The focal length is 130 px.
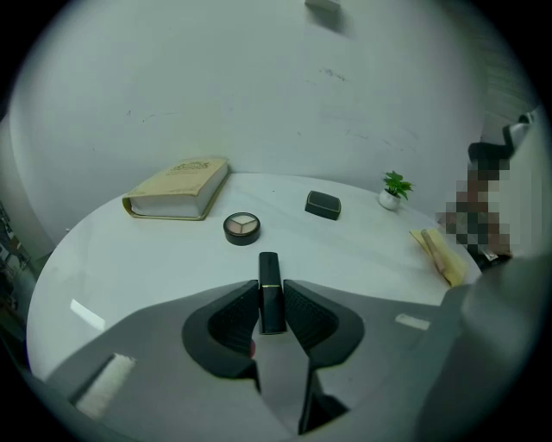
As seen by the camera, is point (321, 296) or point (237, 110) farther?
point (237, 110)

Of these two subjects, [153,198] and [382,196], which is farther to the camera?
[382,196]

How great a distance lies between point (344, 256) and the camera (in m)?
0.164

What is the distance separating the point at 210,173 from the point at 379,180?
1.972 feet

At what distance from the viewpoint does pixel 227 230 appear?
159mm

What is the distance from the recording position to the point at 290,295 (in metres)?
0.089

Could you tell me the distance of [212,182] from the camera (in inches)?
9.19

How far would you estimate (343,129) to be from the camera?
31.9 cm

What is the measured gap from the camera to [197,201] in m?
0.176

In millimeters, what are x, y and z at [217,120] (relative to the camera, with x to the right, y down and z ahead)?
(-144, -260, 277)

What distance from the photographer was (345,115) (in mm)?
292

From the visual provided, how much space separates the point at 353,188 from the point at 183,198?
1.497ft

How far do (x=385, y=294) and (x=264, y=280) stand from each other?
0.152m

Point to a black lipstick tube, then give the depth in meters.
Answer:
(269,286), 0.107 meters

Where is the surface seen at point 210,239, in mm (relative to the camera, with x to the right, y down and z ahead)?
(-84, 28, 167)

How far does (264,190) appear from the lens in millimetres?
296

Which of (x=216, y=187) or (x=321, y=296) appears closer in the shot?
(x=321, y=296)

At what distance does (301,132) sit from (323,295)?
15.27 inches
